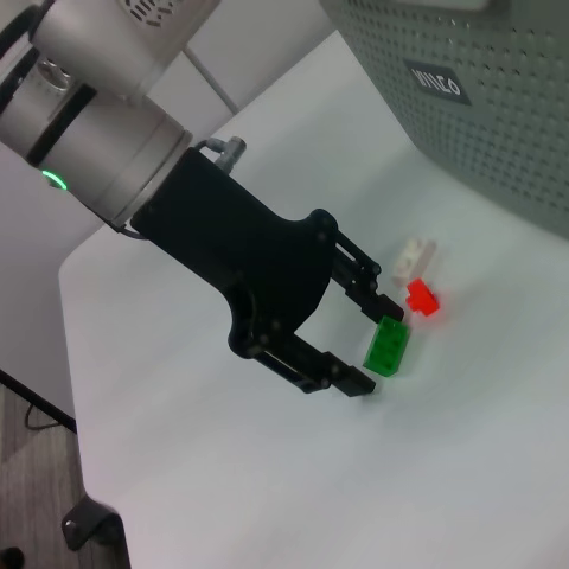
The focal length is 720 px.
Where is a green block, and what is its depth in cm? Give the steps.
Location: (389, 347)
Opposite edges: (371, 341), (403, 352)
Size in pixels = sqrt((403 - 371)^2 + (352 - 341)^2) = 34 px
Real size ≈ 1.9 cm
Distance from the camera = focal length * real size / size in pixels = 720 * 1.9 / 34 = 40.2 cm
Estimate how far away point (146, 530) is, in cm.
42.2
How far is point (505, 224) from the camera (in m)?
0.427
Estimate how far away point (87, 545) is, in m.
1.670
